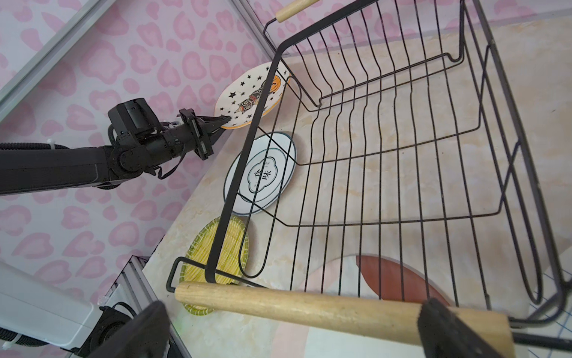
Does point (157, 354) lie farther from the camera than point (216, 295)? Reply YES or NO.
NO

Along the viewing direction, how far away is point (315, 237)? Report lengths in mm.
I'd say 421mm.

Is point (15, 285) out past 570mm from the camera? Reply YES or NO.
NO

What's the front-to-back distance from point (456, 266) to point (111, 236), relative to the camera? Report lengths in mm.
by 385mm

